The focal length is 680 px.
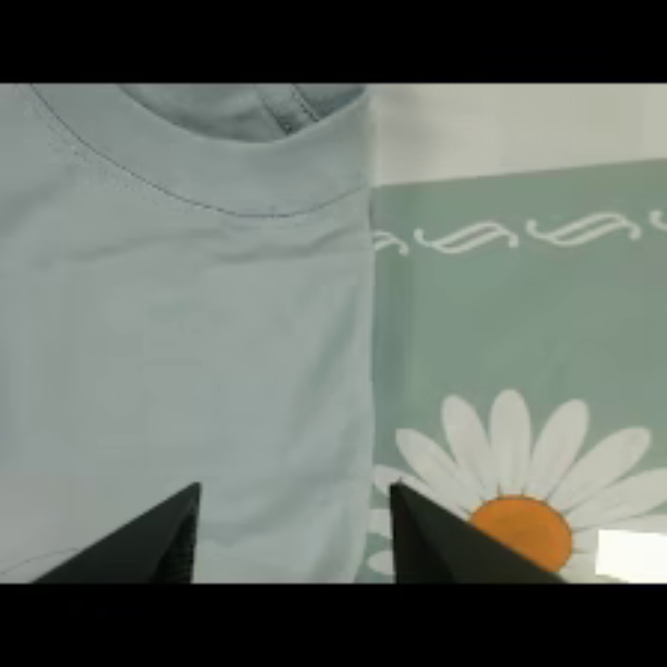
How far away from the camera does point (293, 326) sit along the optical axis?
252 mm

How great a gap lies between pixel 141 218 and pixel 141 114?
1.44 inches

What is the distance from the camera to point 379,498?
0.876 ft

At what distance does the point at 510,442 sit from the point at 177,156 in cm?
15.5

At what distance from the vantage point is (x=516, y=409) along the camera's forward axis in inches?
9.34

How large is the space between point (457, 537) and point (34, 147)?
0.208 meters

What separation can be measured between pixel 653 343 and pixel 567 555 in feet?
0.278

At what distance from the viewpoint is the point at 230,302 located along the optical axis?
256 millimetres

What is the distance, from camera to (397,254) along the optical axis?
9.07 inches

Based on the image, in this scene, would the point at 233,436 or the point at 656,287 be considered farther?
the point at 233,436

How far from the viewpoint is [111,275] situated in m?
0.267

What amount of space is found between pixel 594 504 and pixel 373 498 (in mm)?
79

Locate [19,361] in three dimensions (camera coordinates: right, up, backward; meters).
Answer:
(-0.117, 0.004, -0.296)

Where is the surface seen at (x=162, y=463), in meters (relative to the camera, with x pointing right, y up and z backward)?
(-0.054, -0.039, -0.291)

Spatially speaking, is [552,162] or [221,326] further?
[221,326]

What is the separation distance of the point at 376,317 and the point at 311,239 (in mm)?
36

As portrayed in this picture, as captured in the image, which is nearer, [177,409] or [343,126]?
[343,126]

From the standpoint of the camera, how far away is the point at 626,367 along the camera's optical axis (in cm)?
22.1

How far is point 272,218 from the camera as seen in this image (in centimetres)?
23.9

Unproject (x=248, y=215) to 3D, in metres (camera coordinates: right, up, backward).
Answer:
(-0.014, 0.055, -0.242)

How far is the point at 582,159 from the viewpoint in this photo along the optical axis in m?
0.203
